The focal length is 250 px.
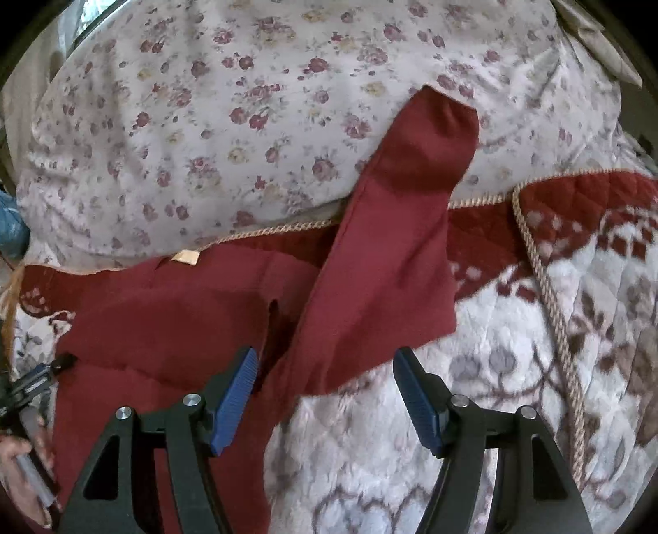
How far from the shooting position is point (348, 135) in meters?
0.244

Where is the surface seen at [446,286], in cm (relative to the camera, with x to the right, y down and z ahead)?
(10.3, 0.3, 19.7)

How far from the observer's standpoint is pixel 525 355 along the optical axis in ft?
0.491

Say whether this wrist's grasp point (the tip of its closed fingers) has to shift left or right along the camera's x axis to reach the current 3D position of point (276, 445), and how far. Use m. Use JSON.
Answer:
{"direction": "left", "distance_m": 0.033}

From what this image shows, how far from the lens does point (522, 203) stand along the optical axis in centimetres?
22.3

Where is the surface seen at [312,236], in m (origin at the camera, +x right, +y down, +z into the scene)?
(-0.014, -0.054, 0.291)

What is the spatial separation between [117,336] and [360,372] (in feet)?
0.811

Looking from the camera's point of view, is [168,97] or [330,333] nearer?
[330,333]

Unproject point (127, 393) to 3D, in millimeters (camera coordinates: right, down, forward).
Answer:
(-182, 102, 162)

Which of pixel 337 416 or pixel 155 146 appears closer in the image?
pixel 337 416

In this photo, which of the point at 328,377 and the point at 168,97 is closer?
the point at 328,377

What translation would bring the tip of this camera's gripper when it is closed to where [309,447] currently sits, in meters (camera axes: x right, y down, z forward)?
(-0.011, 0.070, 0.010)

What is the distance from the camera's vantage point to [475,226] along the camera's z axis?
0.253m

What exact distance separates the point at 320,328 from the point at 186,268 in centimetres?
21.6

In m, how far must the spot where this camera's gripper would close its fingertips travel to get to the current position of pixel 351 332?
0.056

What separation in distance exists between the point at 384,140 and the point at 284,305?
0.204 meters

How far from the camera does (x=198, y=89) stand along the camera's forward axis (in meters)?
0.226

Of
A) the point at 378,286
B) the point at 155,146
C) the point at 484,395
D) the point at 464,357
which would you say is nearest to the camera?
the point at 484,395

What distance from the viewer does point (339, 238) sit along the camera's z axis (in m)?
0.224

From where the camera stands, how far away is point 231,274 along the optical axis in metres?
0.258

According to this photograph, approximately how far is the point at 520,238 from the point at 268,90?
0.347 meters

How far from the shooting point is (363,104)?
0.231 metres

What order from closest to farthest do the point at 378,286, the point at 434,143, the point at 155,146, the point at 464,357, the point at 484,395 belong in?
the point at 484,395
the point at 464,357
the point at 378,286
the point at 434,143
the point at 155,146

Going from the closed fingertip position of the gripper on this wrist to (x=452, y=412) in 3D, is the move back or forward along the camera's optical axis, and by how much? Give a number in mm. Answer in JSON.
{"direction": "back", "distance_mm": 63}

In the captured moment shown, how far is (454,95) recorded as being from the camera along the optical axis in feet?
0.696

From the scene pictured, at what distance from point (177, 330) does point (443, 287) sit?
239mm

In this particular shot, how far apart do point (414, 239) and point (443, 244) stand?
0.032 m
